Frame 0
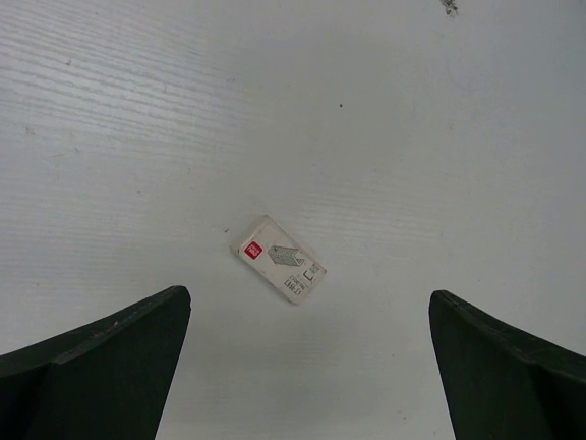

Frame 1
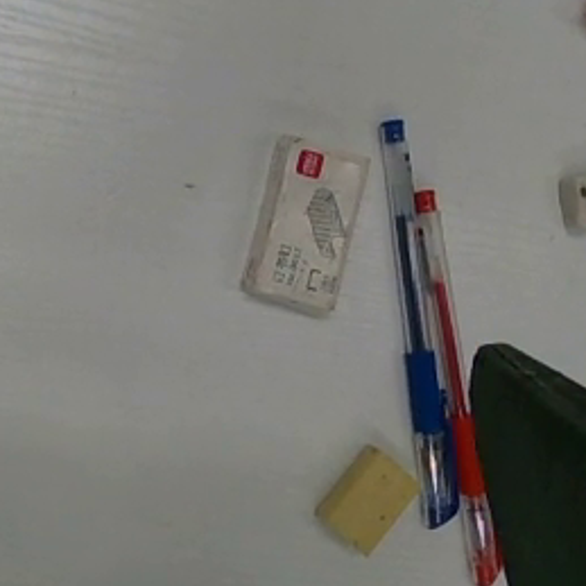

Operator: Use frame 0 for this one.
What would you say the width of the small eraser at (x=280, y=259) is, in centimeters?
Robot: Approximately 2.9 centimetres.
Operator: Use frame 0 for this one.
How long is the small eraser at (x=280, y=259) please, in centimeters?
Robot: Probably 5.4 centimetres.
